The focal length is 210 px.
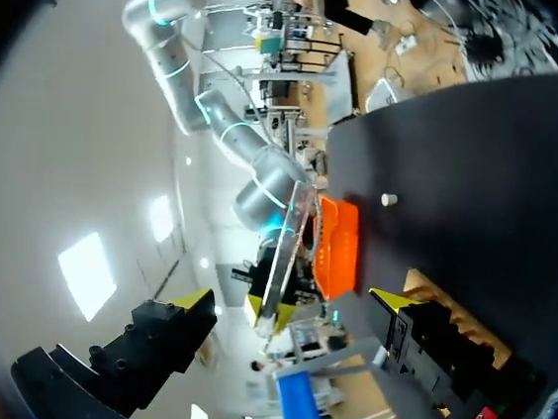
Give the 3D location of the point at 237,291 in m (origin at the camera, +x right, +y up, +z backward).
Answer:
(-1.277, -2.505, -6.018)

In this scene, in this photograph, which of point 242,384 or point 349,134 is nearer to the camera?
point 349,134

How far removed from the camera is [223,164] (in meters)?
5.176

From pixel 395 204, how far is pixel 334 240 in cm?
19.7

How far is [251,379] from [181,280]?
2.856 meters

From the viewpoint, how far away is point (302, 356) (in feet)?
8.467

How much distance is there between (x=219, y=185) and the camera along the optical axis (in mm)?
5271

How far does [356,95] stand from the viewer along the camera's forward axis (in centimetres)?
182.8

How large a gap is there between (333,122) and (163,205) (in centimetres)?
277.9

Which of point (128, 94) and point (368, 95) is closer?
point (368, 95)

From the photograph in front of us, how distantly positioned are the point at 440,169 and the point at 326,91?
261.6cm

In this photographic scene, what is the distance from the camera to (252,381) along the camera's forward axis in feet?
11.570

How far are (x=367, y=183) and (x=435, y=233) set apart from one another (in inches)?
9.45

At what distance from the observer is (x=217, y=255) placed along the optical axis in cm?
566.8

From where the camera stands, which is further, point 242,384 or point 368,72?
point 242,384

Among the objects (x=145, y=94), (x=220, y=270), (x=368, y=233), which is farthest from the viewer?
(x=220, y=270)

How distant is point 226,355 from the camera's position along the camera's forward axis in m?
4.376

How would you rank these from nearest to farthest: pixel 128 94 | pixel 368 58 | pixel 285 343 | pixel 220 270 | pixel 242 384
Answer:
pixel 368 58 → pixel 128 94 → pixel 242 384 → pixel 285 343 → pixel 220 270

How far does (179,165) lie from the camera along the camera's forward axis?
3688mm

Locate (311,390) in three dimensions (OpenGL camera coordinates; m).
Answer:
(0.057, -0.348, -0.289)

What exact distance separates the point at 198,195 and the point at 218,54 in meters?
3.986

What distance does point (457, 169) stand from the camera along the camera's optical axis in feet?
0.660

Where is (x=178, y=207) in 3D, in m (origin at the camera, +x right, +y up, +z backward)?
(-1.892, 0.046, -3.646)
